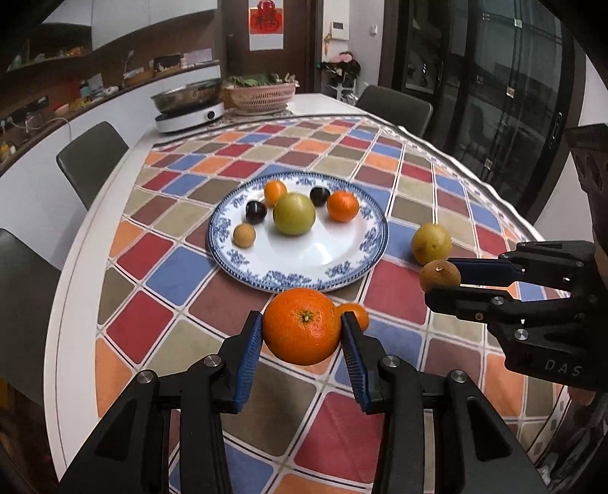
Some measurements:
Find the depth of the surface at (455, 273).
12.3 centimeters.
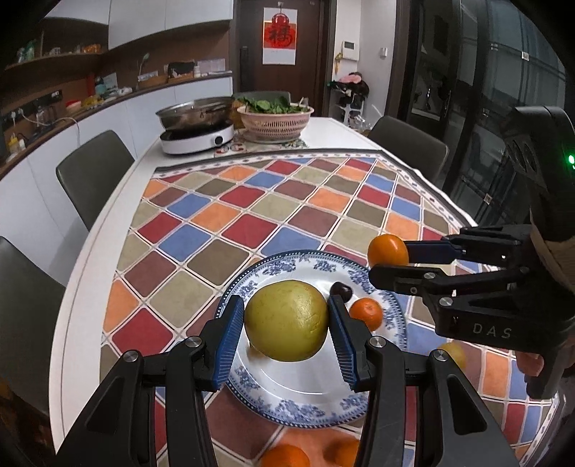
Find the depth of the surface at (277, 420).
15.0 centimeters.
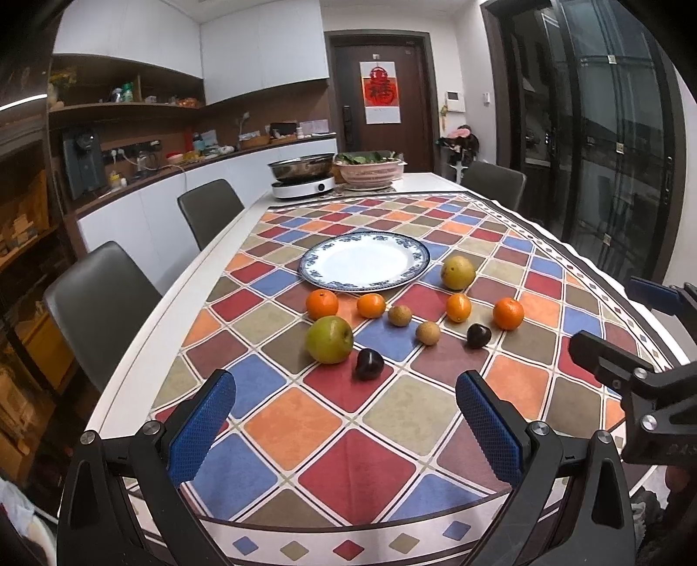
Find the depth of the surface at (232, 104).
169.8 centimeters.
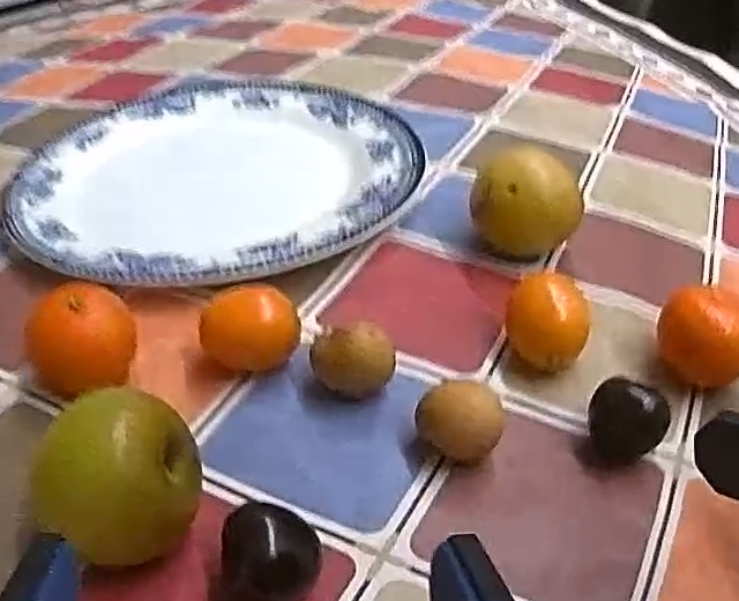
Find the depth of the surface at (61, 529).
16.1 centimeters.
